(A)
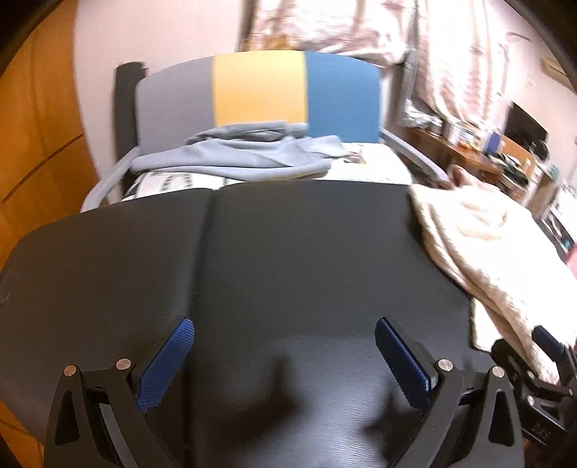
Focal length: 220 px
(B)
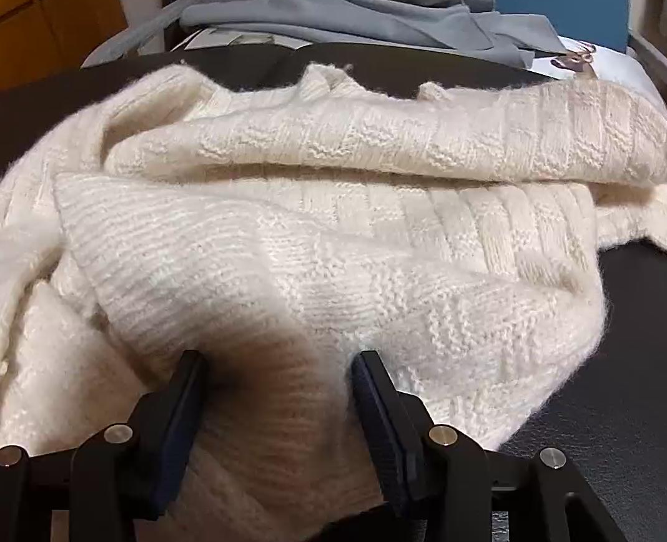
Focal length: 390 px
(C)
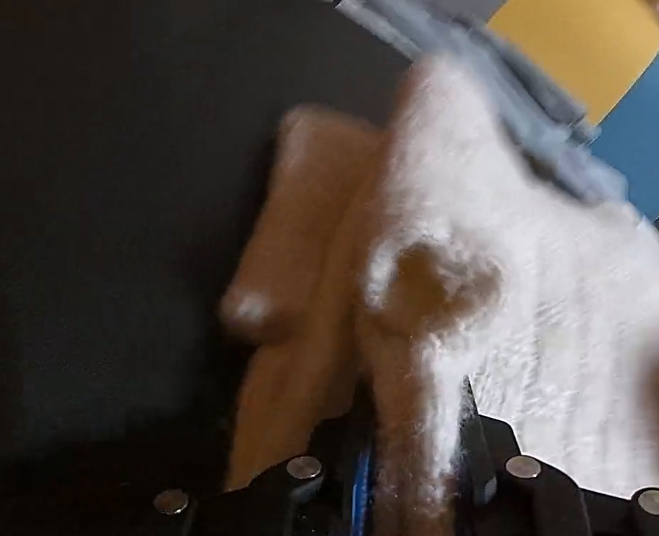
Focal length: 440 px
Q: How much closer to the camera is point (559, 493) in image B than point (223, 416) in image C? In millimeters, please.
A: 97 mm
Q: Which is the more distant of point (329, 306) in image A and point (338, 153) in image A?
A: point (338, 153) in image A
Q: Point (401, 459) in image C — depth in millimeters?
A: around 85 mm
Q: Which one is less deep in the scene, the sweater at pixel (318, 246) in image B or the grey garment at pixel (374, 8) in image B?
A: the sweater
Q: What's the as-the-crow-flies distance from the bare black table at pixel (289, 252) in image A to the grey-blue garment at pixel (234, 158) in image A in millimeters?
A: around 509 mm
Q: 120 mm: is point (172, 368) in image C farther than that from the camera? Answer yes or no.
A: yes
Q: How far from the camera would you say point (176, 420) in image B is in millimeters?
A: around 79 mm
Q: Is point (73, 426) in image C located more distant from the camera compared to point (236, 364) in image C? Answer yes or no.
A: no
